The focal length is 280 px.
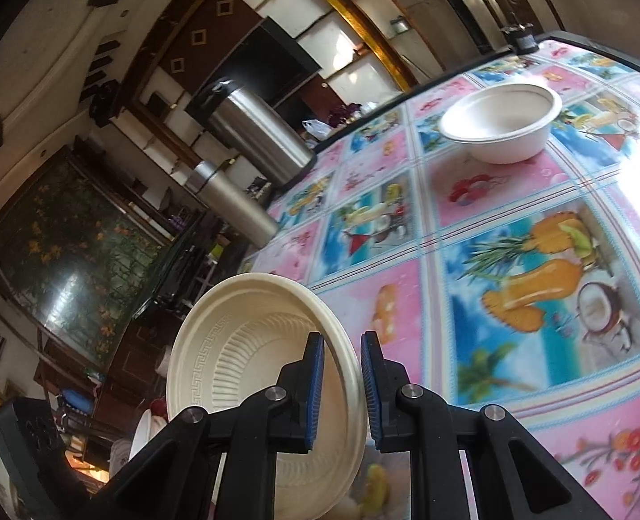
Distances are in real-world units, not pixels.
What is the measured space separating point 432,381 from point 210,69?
9.309 ft

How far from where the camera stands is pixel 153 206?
312.6 cm

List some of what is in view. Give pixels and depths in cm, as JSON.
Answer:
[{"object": "white bowl", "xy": [502, 126], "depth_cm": 22.6}]

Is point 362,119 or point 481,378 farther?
point 362,119

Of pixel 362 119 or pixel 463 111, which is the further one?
pixel 362 119

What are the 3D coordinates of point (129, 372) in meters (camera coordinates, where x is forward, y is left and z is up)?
(2.120, 1.962, -1.109)

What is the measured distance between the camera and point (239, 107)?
1.654 feet

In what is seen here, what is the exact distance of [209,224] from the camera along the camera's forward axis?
1.940m

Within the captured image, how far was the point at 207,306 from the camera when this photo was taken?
0.554ft

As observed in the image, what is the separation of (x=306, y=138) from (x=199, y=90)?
117.0cm

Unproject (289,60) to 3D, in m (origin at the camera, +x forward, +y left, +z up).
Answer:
(1.807, 0.278, 1.623)

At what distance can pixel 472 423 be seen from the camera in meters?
0.062

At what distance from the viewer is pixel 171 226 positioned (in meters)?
3.207

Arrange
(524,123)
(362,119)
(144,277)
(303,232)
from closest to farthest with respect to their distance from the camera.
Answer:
(524,123)
(303,232)
(362,119)
(144,277)

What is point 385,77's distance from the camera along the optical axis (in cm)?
191.3

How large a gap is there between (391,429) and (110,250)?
11.452 feet

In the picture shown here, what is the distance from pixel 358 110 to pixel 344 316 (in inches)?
91.07

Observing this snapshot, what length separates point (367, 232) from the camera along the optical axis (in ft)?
0.950
